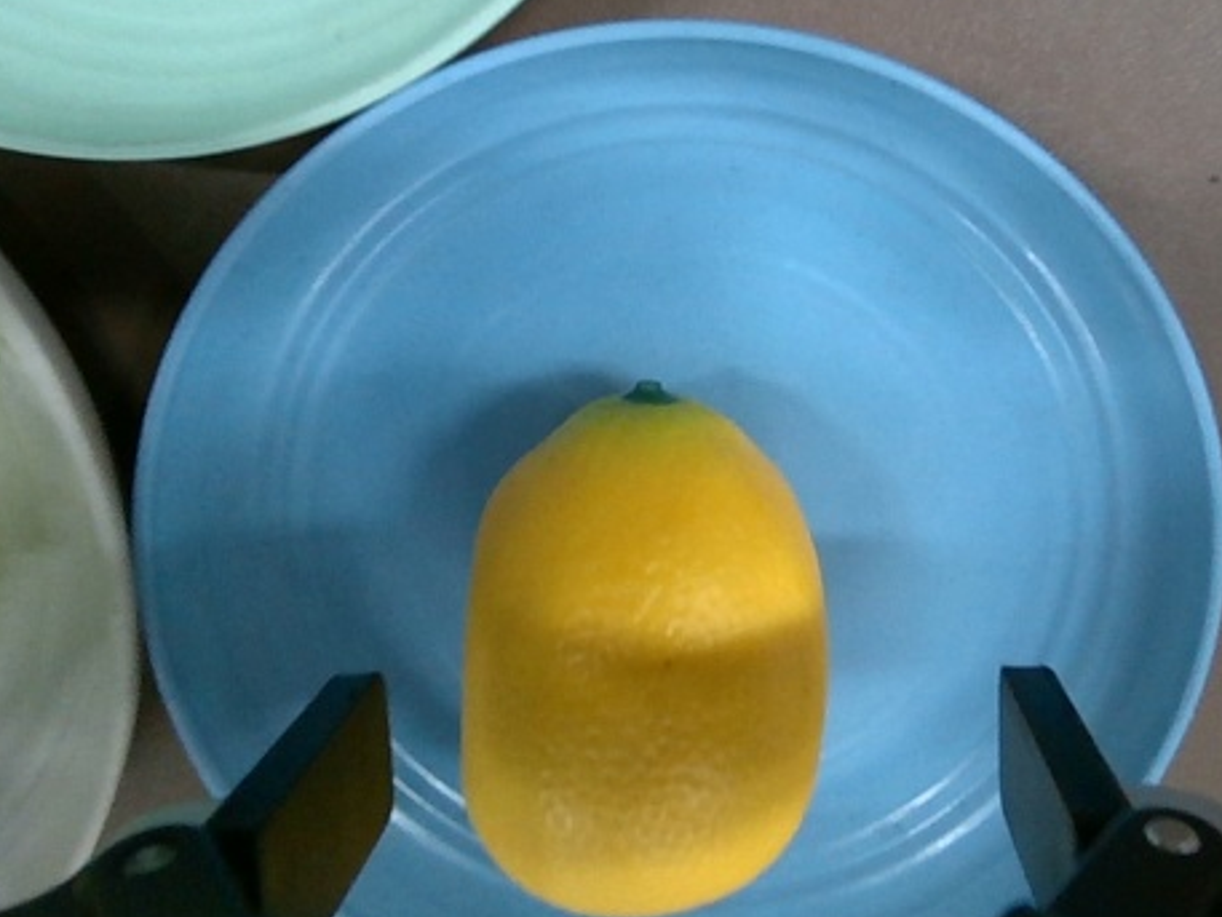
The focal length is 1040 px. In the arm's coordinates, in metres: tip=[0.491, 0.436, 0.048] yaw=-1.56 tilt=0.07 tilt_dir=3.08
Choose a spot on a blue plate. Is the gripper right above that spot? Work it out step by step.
Blue plate: at (971, 338)
Where the gripper would land: (695, 688)
Error right in the image ≈ 0.051 m
Error up in the image ≈ 0.047 m
Image right, in the arm's axes = (cos(yaw), sin(yaw)) = (cos(-1.56), sin(-1.56)) = (0.011, -1.000)
Image up, in the arm's axes = (-sin(yaw), cos(yaw)) = (1.000, 0.011)
Move = error right × image right + error up × image up = 0.051 × (0.011, -1.000) + 0.047 × (1.000, 0.011) = (0.048, -0.050) m
Goal = tip + move = (0.491, 0.436) + (0.048, -0.050) = (0.539, 0.386) m
Distance to move = √(0.048² + (-0.050)²) = 0.069 m
Lined up (within 0.02 m)? 0.069 ≥ 0.02, so no
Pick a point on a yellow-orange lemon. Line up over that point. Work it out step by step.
Yellow-orange lemon: at (653, 659)
Where the gripper would land: (695, 688)
Error right in the image ≈ -0.005 m
Error up in the image ≈ 0.011 m
Image right, in the arm's axes = (cos(yaw), sin(yaw)) = (cos(-1.56), sin(-1.56)) = (0.011, -1.000)
Image up, in the arm's axes = (-sin(yaw), cos(yaw)) = (1.000, 0.011)
Move = error right × image right + error up × image up = -0.005 × (0.011, -1.000) + 0.011 × (1.000, 0.011) = (0.011, 0.005) m
Goal = tip + move = (0.491, 0.436) + (0.011, 0.005) = (0.502, 0.441) m
Distance to move = √(0.011² + 0.005²) = 0.012 m
Lined up already (within 0.02 m)? 0.012 < 0.02, so yes
